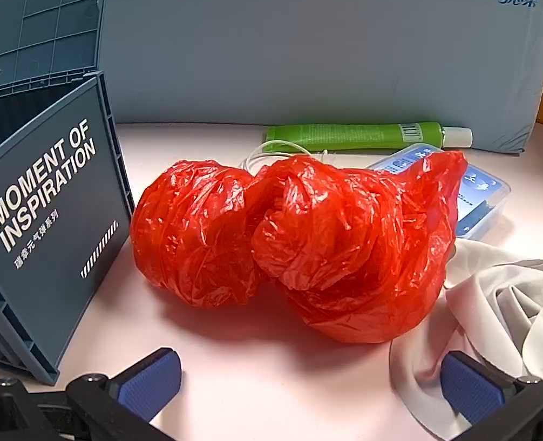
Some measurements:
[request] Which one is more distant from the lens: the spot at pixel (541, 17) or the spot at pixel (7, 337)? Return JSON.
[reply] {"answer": "spot at pixel (541, 17)"}
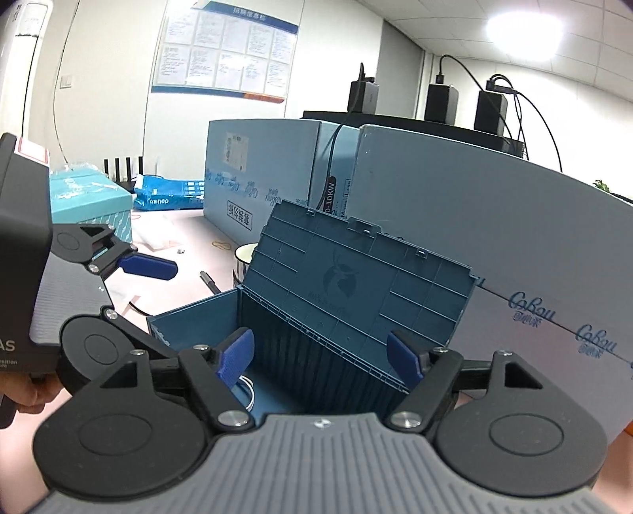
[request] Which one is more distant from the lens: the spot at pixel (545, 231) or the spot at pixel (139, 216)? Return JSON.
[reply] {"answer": "spot at pixel (139, 216)"}
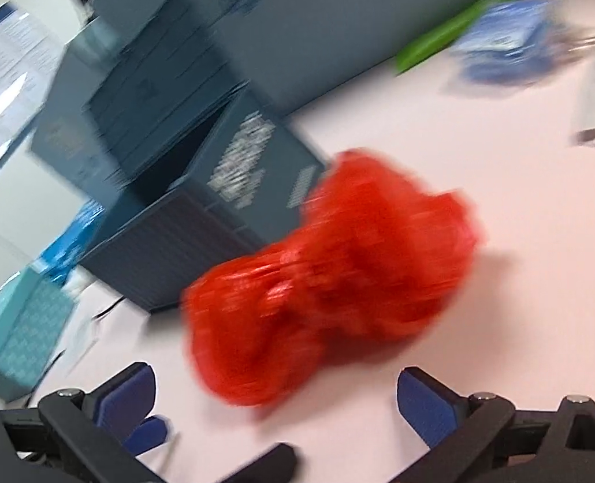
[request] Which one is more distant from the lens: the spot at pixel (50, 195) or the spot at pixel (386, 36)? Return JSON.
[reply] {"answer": "spot at pixel (50, 195)"}
